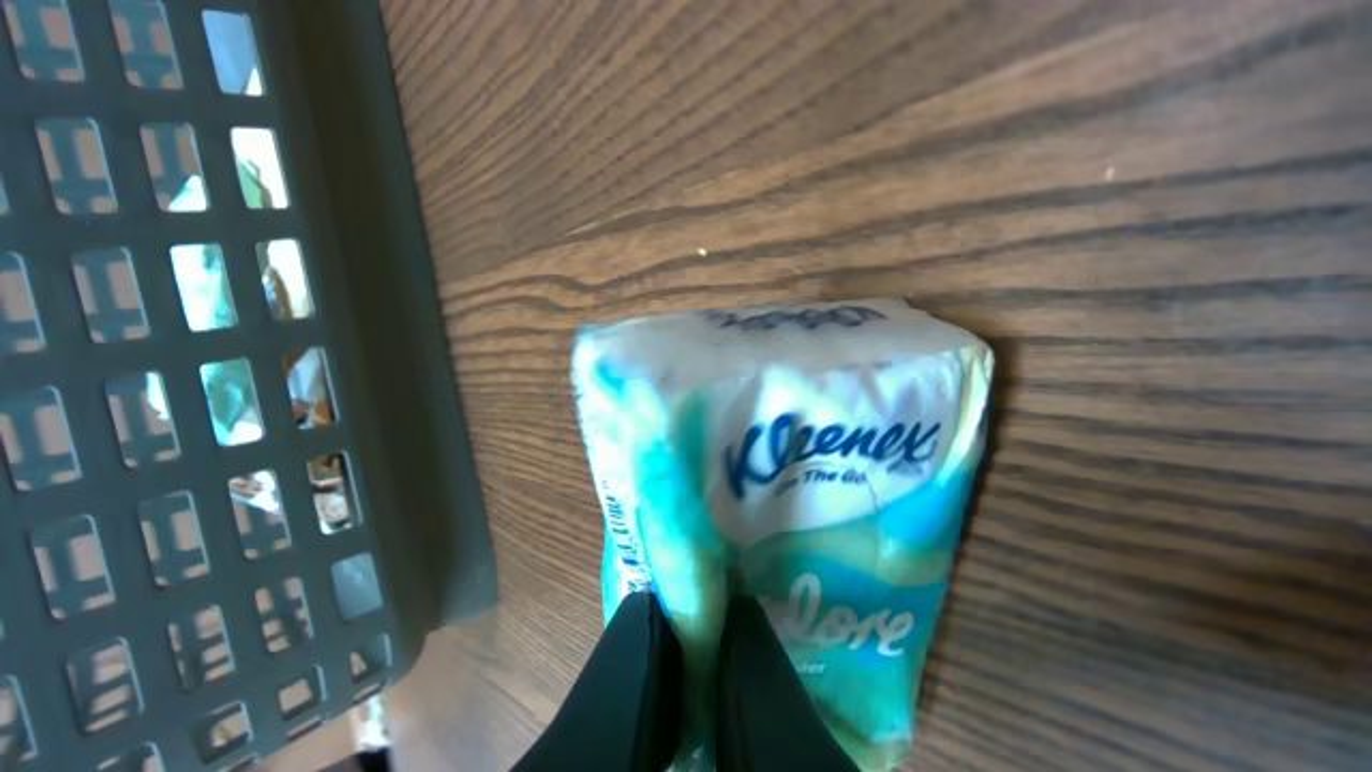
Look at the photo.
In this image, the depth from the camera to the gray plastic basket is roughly 22 centimetres.
